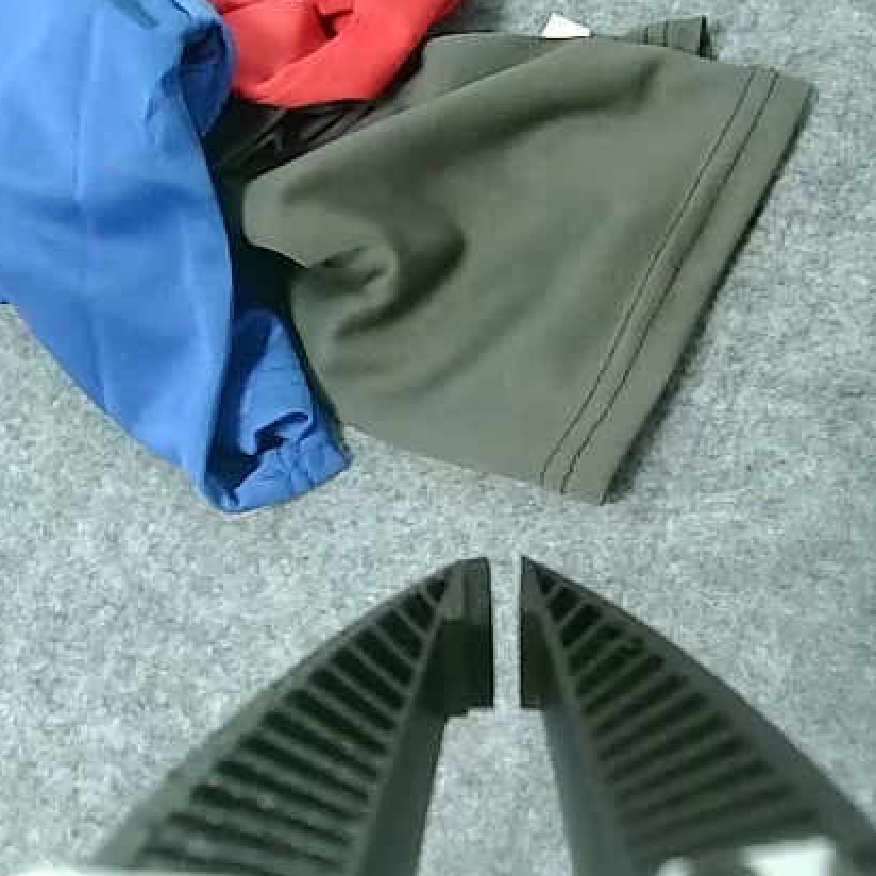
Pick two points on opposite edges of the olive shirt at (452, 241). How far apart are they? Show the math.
Real size ≈ 13.5 cm
Endpoints: (357, 429), (556, 39)
Size in the image = √((556 - 357)² + (429 - 39)²) = 438 px
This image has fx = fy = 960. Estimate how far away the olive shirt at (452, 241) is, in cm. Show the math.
Distance from the camera = focal length × real size / size in the image = 960 × 13.5 / 438 = 29.6 cm
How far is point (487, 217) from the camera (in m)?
0.299
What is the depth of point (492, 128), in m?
0.291
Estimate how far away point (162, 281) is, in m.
0.292
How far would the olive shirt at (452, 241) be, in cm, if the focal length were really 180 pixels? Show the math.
Distance from the camera = focal length × real size / size in the image = 180 × 13.5 / 438 = 5.5 cm
